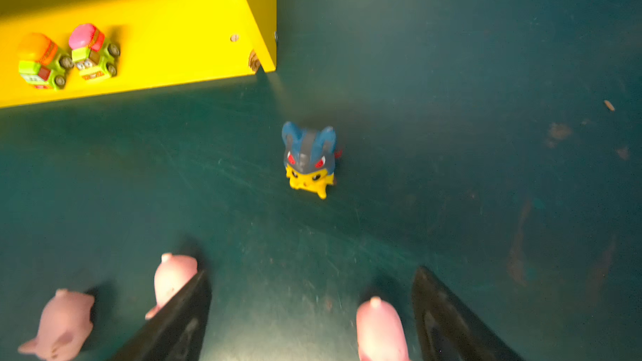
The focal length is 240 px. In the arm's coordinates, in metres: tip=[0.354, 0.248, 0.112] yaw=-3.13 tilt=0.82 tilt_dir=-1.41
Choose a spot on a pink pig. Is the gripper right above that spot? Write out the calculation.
Pink pig: pixel (380, 333)
Spot straight below the gripper: (324, 265)
Offset right in the picture ≈ 0.037 m
Offset up in the picture ≈ -0.034 m
Picture right, in the arm's axes = (cos(yaw), sin(yaw)) = (cos(-3.13), sin(-3.13)) = (-1.000, -0.012)
Picture up, in the arm's axes = (-sin(yaw), cos(yaw)) = (0.012, -1.000)
Move = offset right × picture right + offset up × picture up = 0.037 × (-1.000, -0.012) + (-0.034) × (0.012, -1.000) = (-0.037, 0.034) m
New position = tip + move = (0.354, 0.248) + (-0.037, 0.034) = (0.317, 0.282) m
Distance to move = √((-0.037)² + 0.034²) = 0.050 m
Lined up (within 0.02 m)? 0.050 ≥ 0.02, so no
